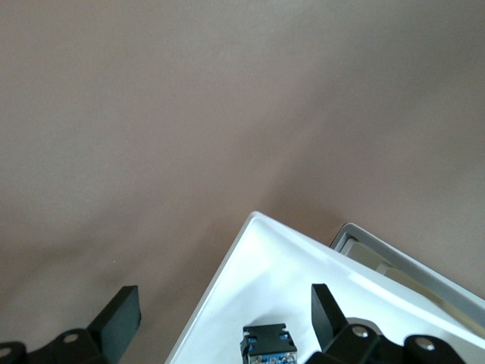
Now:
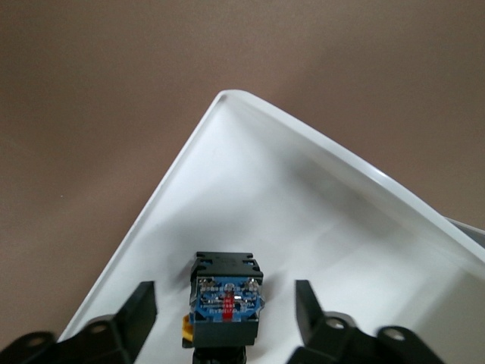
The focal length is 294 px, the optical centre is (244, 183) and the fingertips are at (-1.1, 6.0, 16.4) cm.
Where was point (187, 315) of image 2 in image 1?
out of view
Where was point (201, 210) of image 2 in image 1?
[244, 298]
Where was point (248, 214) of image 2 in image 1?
[279, 294]
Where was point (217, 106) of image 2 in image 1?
[250, 224]
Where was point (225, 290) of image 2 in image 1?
[270, 362]
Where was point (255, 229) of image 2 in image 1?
[285, 305]
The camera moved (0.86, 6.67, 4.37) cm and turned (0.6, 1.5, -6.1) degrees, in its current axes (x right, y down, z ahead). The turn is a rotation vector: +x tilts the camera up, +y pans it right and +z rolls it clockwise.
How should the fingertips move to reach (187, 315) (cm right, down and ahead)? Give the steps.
Match in image 1: out of view, so can't triangulate
Depth by eye ~ 16.2 cm
Right of the camera = (x - centre x) * depth / focal length = (187 - 244) * 16.2 / 294 = -3.1 cm
Down from the camera = (y - centre y) * depth / focal length = (315 - 183) * 16.2 / 294 = 7.3 cm
Offset = (right, down, depth) - fingertips = (-3.1, 7.3, 16.2) - (-1.1, 6.0, 16.4) = (-2.0, 1.3, -0.2) cm
Would the fingertips close on that exact spot? maybe
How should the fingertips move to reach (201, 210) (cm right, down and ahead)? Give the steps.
Match in image 1: (244, 298)
Lens distortion: small
Corrected for the turn = (244, 298) rotated by (-0.6, -1.5, 6.1) degrees = (224, 301)
Shift in y = 301 - 210 = 91 px
Pixels from centre = 301 - 183 = 118 px
Depth = (focal length * move down - pixels from centre * move ahead) / shift = (294 * 6.67 - 118 * 4.37) / 91 = (1960.98 - 515.66) / 91 = 1445.32 / 91 = 15.9 cm
Right of the camera = (x - centre x) * depth / focal length = (201 - 244) * 15.9 / 294 = -2.3 cm
Down from the camera = (y - centre y) * depth / focal length = (210 - 183) * 15.9 / 294 = 1.5 cm
Offset = (right, down, depth) - fingertips = (-2.3, 1.5, 15.9) - (-1.1, 6.0, 16.4) = (-1.2, -4.5, -0.5) cm
Would the fingertips close on that exact spot? no
